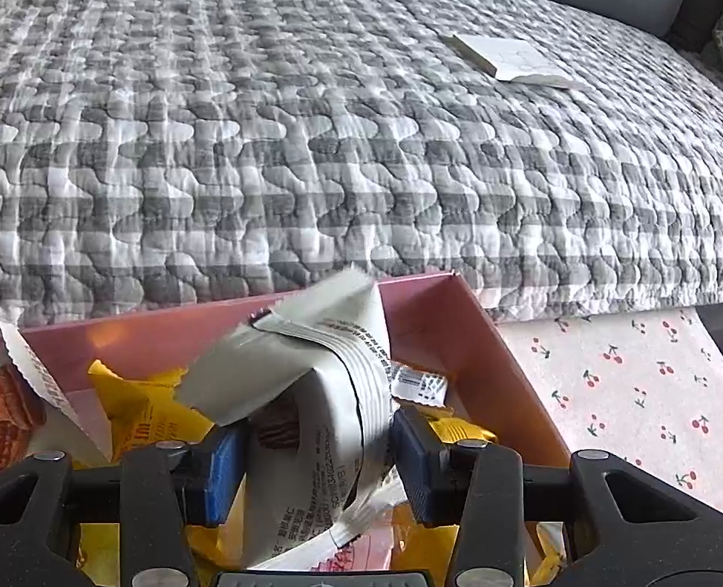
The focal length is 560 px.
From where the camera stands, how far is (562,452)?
0.686 ft

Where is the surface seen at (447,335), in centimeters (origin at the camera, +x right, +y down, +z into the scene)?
(4.2, 2.1, 27.2)

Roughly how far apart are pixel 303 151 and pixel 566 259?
165 millimetres

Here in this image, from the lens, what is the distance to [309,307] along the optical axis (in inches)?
5.08

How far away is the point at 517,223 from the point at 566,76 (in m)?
0.177

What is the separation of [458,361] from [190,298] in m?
0.132

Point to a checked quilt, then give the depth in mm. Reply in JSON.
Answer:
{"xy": [286, 101], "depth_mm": 302}

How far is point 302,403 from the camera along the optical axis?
4.70 inches

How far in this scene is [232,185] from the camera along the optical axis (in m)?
0.269

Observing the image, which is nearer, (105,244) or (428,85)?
(105,244)

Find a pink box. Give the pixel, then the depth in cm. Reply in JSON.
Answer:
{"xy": [479, 327], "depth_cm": 25.4}

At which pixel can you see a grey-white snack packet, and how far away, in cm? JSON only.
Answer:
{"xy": [324, 390], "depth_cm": 11.6}

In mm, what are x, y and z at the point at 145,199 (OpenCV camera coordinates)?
(-105, -46, 252)

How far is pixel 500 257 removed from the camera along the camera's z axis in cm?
30.0

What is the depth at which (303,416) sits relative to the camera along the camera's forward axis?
12.0cm

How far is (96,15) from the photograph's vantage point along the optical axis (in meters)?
0.383

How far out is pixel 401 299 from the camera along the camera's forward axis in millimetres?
264

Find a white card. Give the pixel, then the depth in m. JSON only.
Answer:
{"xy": [517, 60], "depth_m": 0.402}

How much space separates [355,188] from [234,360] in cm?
17.6

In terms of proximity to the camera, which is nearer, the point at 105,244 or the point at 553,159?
the point at 105,244

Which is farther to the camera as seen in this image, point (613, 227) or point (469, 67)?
point (469, 67)
